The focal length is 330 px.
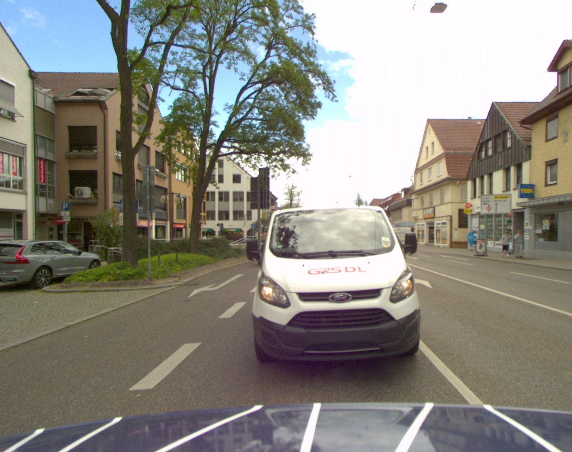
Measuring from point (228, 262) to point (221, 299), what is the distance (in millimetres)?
9737

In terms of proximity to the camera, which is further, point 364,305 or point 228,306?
point 228,306

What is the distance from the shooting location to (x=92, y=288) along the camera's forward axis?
433 inches

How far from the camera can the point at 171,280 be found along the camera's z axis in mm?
12211

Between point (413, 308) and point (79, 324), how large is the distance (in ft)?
22.0

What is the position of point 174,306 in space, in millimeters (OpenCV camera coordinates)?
(-2727, 2048, 8640)

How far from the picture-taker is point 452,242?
32311 millimetres

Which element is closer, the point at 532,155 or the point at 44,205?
the point at 532,155

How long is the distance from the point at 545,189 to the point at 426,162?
74.8 feet

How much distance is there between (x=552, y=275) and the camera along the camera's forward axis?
11635 mm

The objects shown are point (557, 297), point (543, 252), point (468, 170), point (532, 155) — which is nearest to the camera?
point (557, 297)

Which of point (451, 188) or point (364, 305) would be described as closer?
point (364, 305)

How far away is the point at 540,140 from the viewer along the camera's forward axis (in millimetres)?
19294

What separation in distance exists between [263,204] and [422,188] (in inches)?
998

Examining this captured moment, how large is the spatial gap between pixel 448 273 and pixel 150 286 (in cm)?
1087

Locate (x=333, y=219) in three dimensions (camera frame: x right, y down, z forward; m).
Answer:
(0.69, -0.08, 4.56)

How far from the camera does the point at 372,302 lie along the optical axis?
10.3ft

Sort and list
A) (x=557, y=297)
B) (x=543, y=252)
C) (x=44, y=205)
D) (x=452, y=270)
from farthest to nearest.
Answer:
1. (x=44, y=205)
2. (x=543, y=252)
3. (x=452, y=270)
4. (x=557, y=297)

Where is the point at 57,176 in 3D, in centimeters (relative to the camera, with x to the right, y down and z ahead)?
(-1642, -353, 2632)

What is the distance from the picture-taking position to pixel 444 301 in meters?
7.36

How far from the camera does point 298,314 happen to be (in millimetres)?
3230

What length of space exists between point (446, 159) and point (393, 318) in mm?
35966

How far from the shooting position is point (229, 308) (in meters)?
7.99
